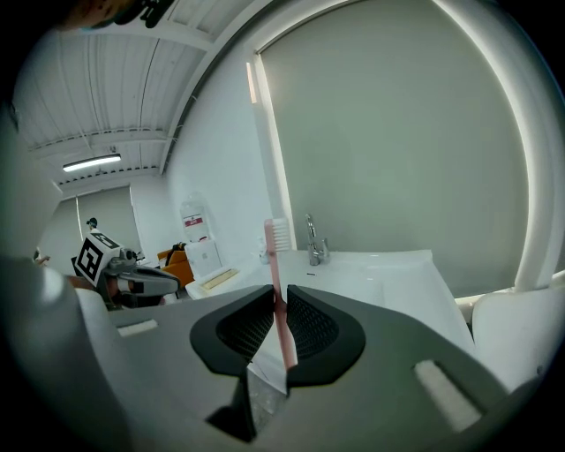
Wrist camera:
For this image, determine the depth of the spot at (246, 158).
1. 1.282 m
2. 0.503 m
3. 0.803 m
3

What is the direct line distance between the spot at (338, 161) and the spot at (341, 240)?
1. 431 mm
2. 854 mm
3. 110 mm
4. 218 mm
1

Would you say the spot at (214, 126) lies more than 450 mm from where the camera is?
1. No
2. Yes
2

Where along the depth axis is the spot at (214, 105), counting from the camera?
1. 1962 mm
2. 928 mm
2

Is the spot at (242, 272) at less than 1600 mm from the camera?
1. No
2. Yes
2

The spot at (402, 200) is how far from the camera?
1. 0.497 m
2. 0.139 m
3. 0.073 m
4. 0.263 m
1

